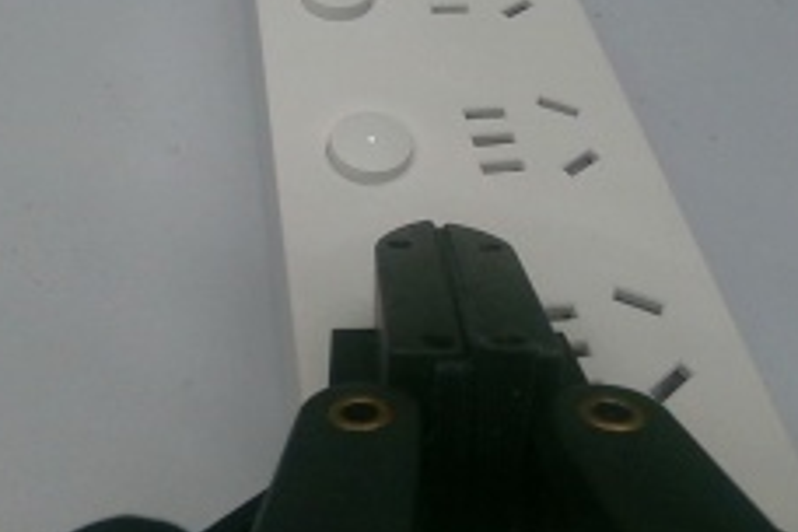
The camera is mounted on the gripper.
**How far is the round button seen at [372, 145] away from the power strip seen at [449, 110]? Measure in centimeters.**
1.8 cm.

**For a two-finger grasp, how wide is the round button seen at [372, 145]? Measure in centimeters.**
1.4 cm.

